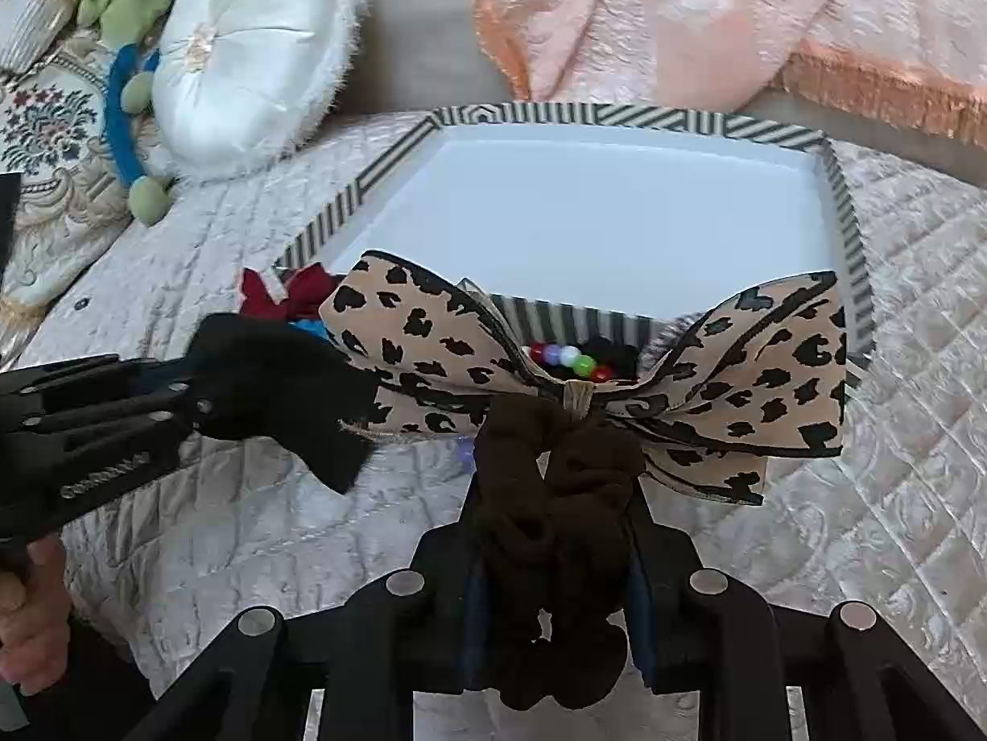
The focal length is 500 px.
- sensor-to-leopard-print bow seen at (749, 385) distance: 4.6 inches
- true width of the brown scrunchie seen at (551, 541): 1.1 inches
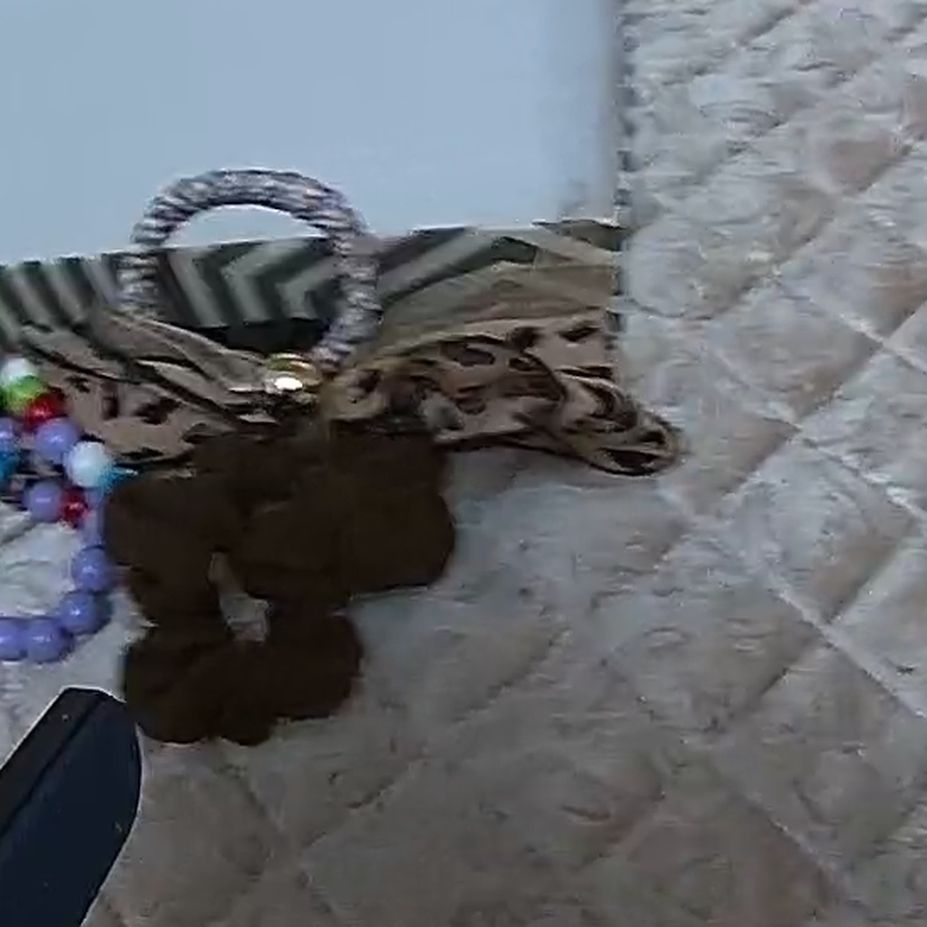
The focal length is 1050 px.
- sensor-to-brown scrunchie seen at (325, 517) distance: 7.3 inches
